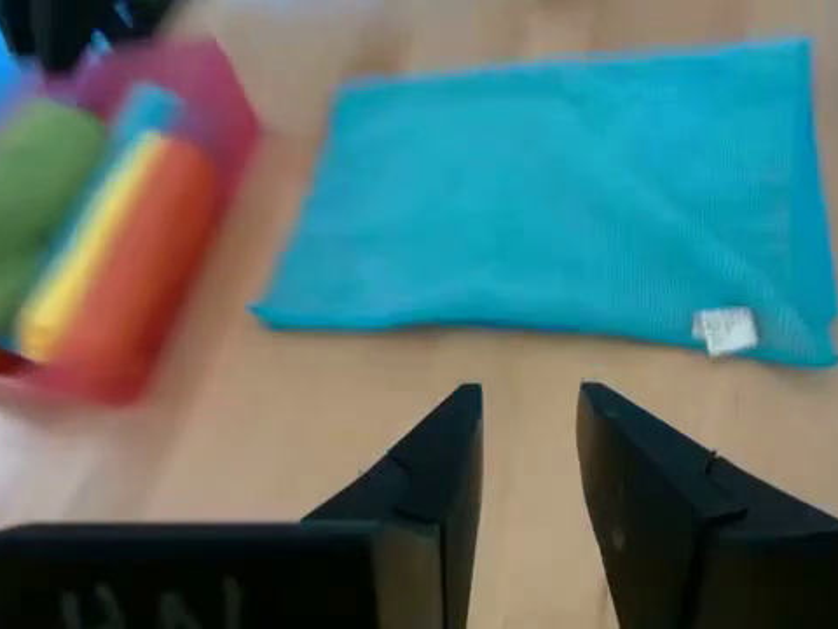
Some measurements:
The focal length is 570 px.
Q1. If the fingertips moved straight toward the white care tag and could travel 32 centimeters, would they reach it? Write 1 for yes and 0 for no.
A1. 1

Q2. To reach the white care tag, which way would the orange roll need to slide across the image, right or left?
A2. right

